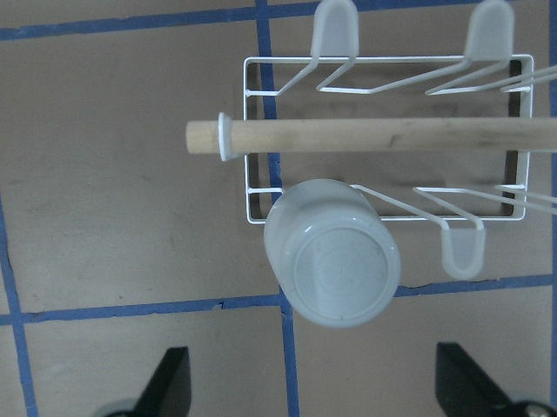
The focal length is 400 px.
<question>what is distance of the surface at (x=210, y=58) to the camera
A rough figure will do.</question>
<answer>about 33 cm</answer>
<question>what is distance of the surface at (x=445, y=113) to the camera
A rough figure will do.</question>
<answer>about 33 cm</answer>
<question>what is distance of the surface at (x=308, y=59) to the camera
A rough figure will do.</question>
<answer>about 32 cm</answer>
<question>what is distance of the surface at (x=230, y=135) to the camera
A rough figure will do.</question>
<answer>about 16 cm</answer>
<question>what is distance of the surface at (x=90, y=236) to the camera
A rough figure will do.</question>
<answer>about 35 cm</answer>
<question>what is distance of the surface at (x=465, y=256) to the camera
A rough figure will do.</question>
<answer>about 19 cm</answer>
